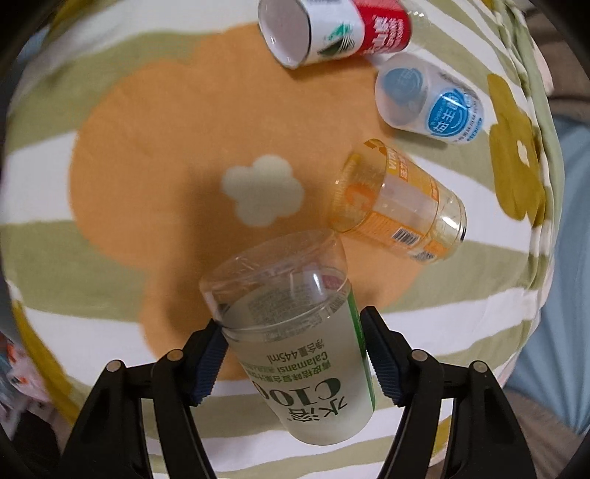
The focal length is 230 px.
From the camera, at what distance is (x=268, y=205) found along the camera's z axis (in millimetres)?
137

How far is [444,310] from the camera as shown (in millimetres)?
205

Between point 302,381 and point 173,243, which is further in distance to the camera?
point 173,243

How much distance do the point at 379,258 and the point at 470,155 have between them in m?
0.168

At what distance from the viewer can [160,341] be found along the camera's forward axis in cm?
13.3

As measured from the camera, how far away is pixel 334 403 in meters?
0.081

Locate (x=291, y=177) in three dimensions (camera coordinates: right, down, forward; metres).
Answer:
(-0.003, -0.047, 0.137)

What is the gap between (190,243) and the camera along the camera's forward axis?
5.02 inches

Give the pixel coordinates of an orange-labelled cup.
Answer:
(398, 213)

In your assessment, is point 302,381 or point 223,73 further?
point 223,73

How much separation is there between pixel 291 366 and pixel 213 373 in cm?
3.5

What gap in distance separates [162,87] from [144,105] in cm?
1.6

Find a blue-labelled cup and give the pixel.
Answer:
(429, 99)

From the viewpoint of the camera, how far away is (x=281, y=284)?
0.078m

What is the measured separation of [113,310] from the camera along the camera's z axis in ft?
0.388

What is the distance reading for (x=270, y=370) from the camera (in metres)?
0.079

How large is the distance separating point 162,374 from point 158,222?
0.092 m

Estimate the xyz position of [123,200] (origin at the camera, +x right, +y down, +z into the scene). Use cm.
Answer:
(-10.7, -3.2, 10.8)

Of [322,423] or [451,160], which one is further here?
[451,160]
